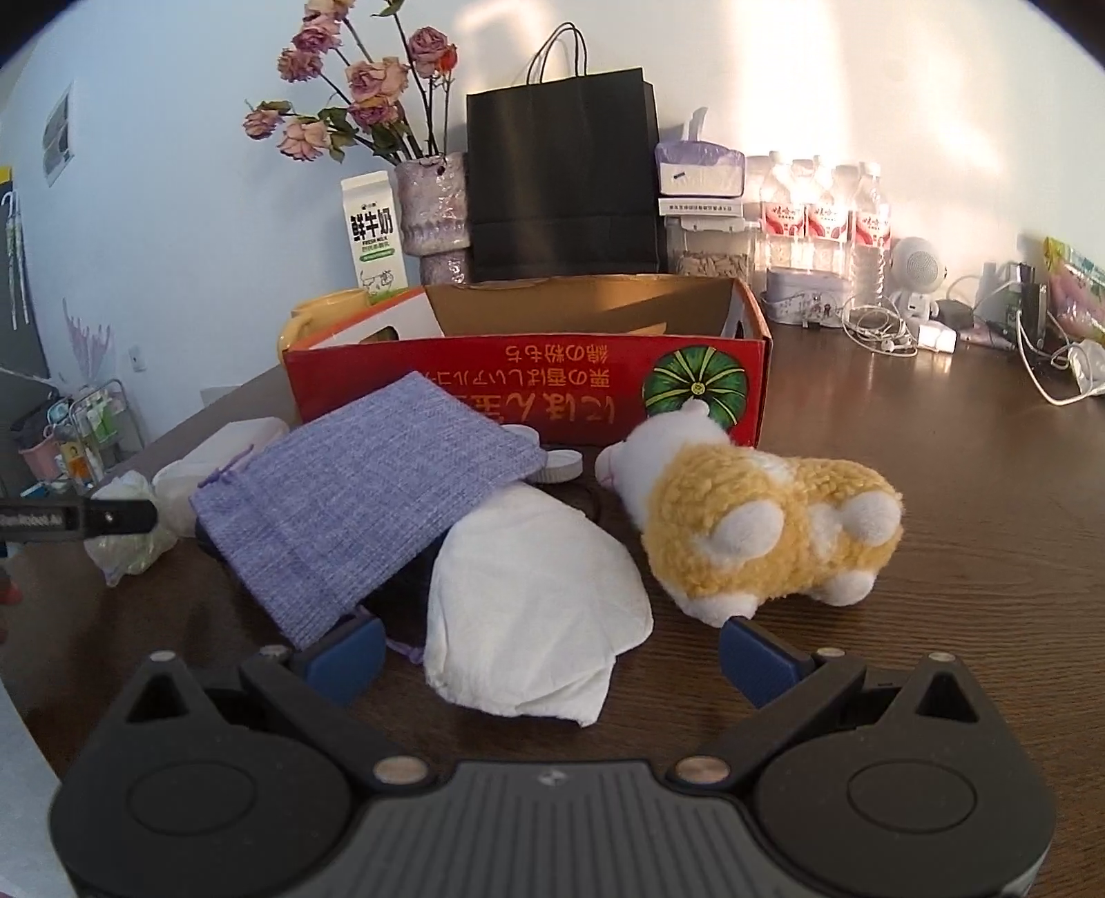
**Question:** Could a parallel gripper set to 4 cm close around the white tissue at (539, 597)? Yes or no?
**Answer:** no

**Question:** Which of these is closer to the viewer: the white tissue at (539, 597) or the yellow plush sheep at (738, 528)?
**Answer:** yellow plush sheep

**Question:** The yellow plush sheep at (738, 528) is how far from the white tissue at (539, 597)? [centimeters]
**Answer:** 7.1

